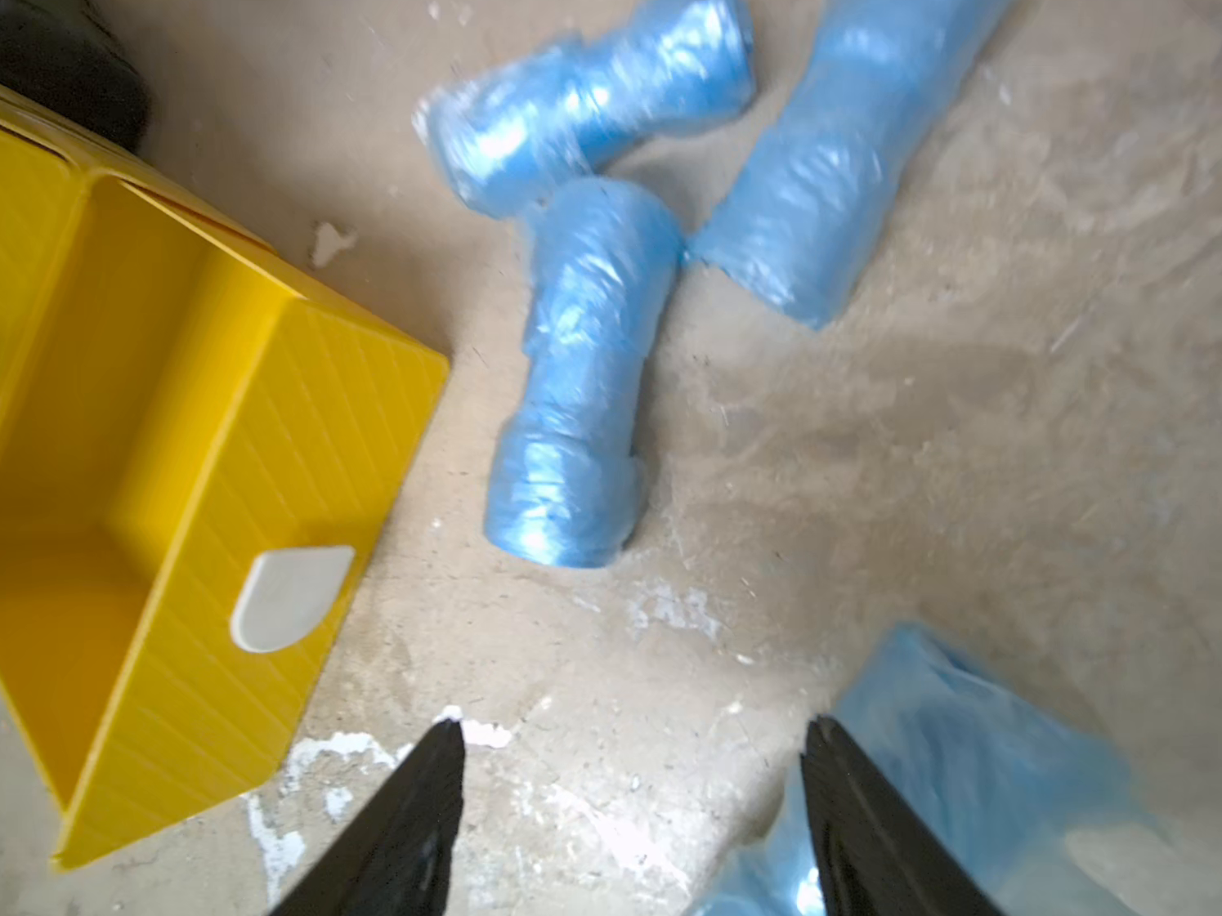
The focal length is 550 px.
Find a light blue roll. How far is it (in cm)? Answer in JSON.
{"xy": [521, 130], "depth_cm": 17.4}
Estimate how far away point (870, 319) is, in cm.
15.3
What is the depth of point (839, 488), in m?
0.151
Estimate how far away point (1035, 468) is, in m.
0.132
